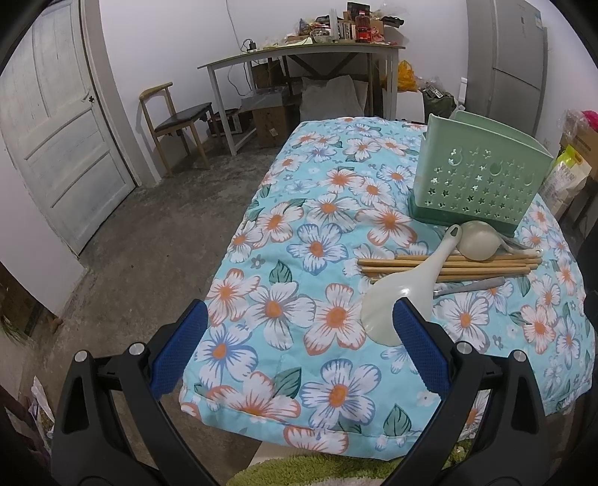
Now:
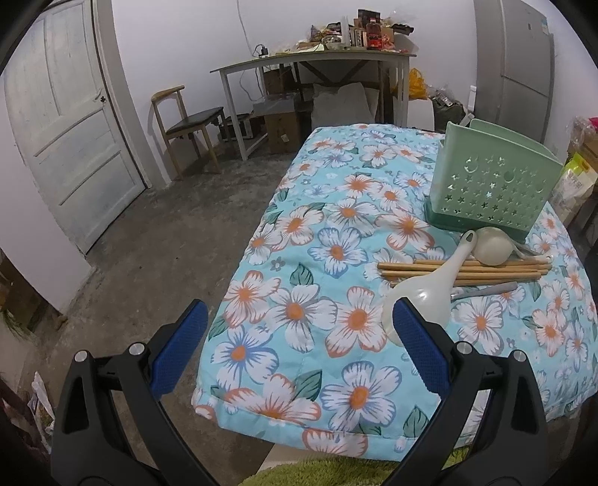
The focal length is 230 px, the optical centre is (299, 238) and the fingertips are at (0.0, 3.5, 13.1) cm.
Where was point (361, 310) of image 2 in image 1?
[339, 307]
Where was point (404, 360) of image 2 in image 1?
[383, 358]
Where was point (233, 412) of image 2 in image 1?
[216, 409]
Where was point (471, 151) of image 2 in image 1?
[455, 143]
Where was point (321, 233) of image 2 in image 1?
[301, 229]
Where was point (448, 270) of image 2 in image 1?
[431, 265]
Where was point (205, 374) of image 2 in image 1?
[189, 372]
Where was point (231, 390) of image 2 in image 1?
[213, 388]
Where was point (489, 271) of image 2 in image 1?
[475, 266]
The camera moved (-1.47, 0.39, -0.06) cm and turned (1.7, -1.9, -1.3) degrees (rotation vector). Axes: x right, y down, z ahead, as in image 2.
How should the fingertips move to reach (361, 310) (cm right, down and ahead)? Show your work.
In image 1: (339, 307)
Lens distortion: too large to triangulate
Depth ≈ 20.4 cm
Right of the camera ≈ 5.8 cm
Down from the camera ≈ 6.8 cm
From the fingertips = (right, down, depth) − fingertips = (5.8, 6.8, 20.4) − (0.0, 3.5, 13.1) = (5.8, 3.3, 7.3) cm
Would the fingertips close on that exact spot? no
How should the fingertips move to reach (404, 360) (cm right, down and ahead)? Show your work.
In image 1: (383, 358)
Lens distortion: too large to triangulate
Depth ≈ 16.4 cm
Right of the camera ≈ 9.1 cm
Down from the camera ≈ 10.6 cm
From the fingertips = (right, down, depth) − fingertips = (9.1, 10.6, 16.4) − (0.0, 3.5, 13.1) = (9.1, 7.1, 3.3) cm
Would the fingertips close on that exact spot? no
